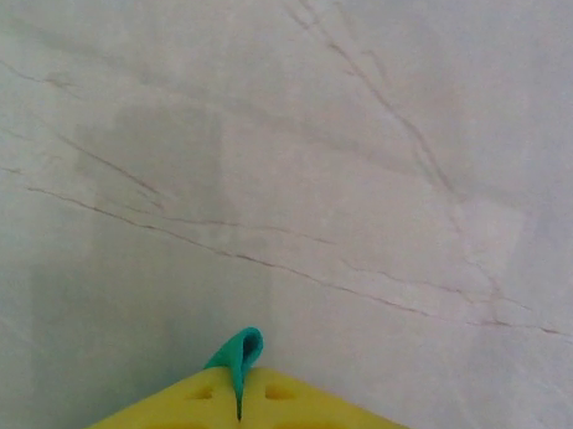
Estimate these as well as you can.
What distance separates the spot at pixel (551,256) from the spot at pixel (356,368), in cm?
5.7
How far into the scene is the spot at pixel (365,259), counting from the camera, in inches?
4.5
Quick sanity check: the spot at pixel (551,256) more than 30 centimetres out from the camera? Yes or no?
no
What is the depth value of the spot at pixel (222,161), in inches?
4.1
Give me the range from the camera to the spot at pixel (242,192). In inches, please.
4.1
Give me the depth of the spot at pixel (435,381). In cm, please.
12.4
